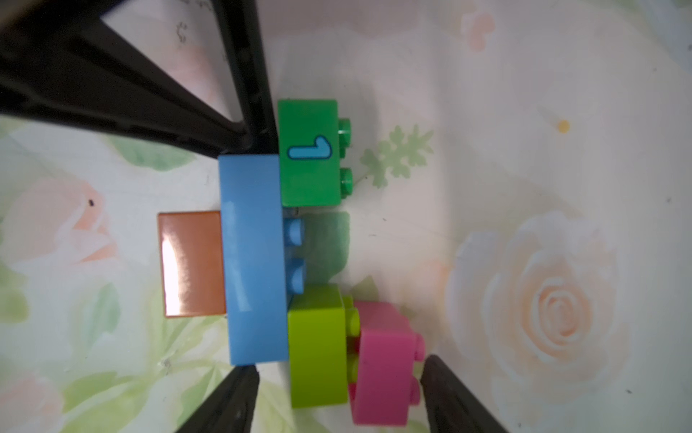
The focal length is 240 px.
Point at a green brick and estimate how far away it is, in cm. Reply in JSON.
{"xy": [323, 314], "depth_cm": 8.3}
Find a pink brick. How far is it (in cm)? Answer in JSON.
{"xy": [383, 393], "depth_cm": 8.6}
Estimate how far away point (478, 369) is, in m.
0.123
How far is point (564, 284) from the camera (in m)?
0.126
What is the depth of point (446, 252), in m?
0.119
